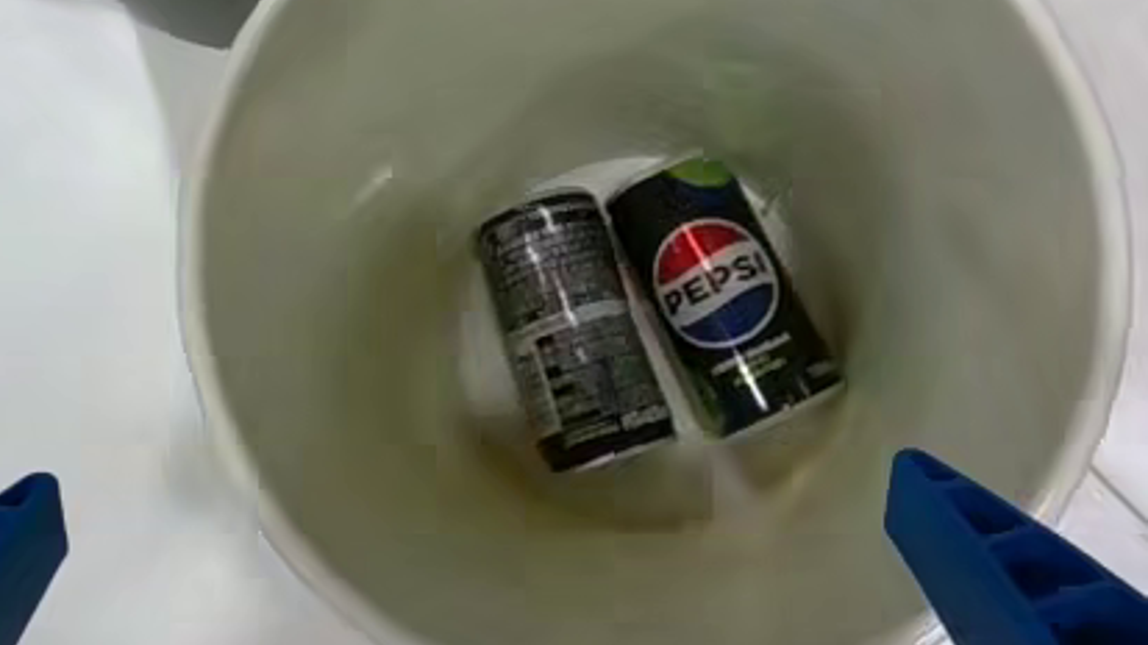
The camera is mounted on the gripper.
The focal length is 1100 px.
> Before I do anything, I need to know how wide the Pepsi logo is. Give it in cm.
I'd put it at 4.4 centimetres.
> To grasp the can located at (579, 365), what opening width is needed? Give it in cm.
I'd put it at 4.7 centimetres.
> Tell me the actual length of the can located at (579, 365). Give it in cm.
I make the can located at (579, 365) about 9.8 centimetres.
